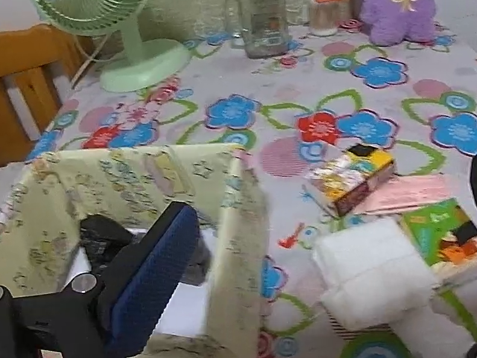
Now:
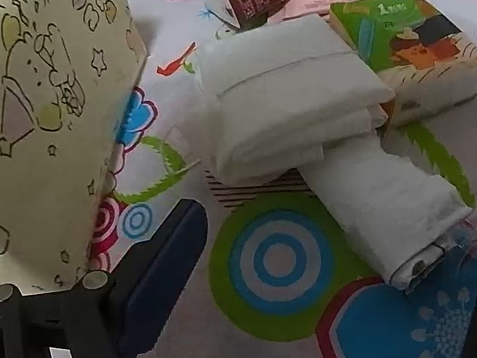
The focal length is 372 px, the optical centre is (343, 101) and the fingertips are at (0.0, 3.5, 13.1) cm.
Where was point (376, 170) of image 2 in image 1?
[429, 323]
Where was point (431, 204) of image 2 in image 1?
[458, 341]
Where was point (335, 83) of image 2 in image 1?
[407, 276]
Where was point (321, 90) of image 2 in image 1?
[400, 281]
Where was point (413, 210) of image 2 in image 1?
[449, 344]
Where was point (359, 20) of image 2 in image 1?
[420, 228]
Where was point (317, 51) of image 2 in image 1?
[396, 253]
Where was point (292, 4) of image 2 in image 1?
[370, 199]
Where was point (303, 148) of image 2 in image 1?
[392, 314]
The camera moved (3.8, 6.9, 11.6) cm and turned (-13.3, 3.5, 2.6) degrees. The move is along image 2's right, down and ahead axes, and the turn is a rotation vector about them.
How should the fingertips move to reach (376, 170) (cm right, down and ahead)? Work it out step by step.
In image 1: (429, 323)
Lens distortion: too large to triangulate
Estimated depth ~ 12.8 cm
Right of the camera = (x - centre x) * depth / focal length = (376 - 343) * 12.8 / 372 = 1.1 cm
Down from the camera = (y - centre y) * depth / focal length = (170 - 101) * 12.8 / 372 = 2.4 cm
Offset = (right, down, depth) - fingertips = (1.1, 2.4, 12.8) - (0.0, 3.5, 13.1) = (1.1, -1.1, -0.3) cm
Between the fingers? maybe
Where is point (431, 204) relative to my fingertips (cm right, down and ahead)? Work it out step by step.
In image 1: (458, 341)
Lens distortion: too large to triangulate
Estimated depth ~ 11.5 cm
Right of the camera ~ 2.8 cm
Down from the camera ~ 3.4 cm
Offset = (right, down, depth) - fingertips = (2.8, 3.4, 11.5) - (0.0, 3.5, 13.1) = (2.8, -0.1, -1.6) cm
Between the fingers? maybe
